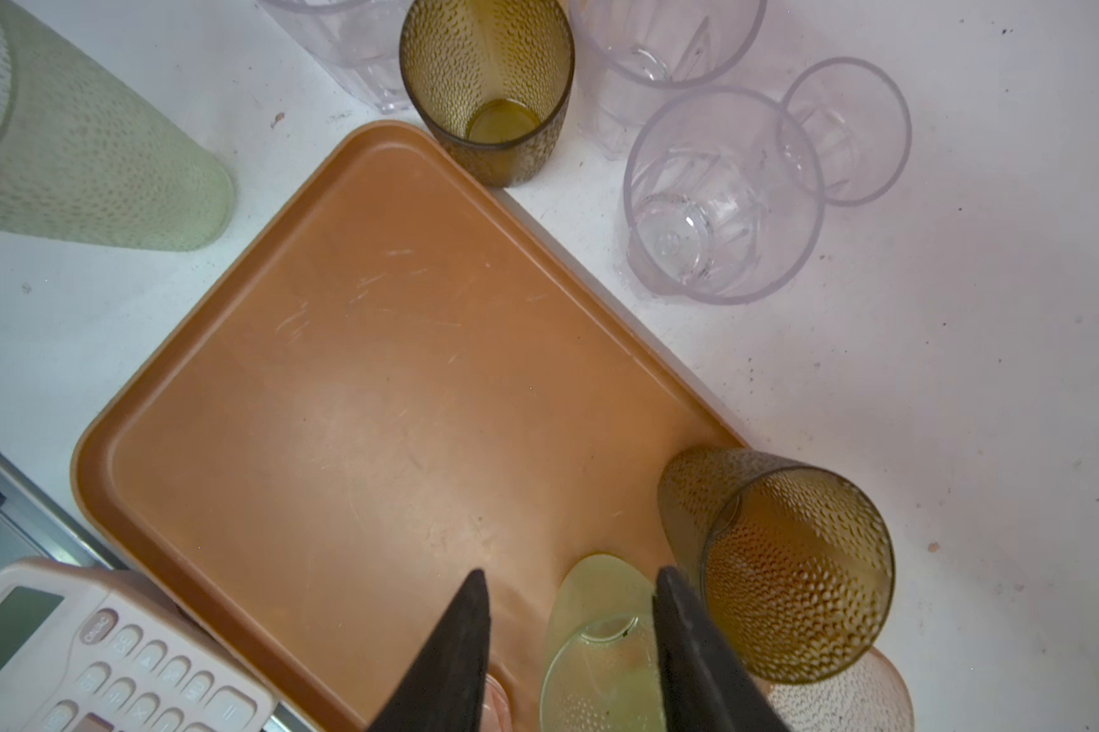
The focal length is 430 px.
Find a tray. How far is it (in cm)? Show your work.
Location: (397, 417)
Opposite edges: (241, 658), (577, 279)
Size in pixels = √((577 − 241)² + (658 − 279)²) = 506 px
Real size ≈ 27.2 cm
Distance from the camera = focal length × real size ÷ size in pixels = 430 × 27.2 ÷ 506 = 23.1 cm
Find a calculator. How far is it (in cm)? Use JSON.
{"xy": [95, 659], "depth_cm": 21.8}
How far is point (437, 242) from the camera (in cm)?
25.1
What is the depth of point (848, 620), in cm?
16.9
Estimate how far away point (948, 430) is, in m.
0.271
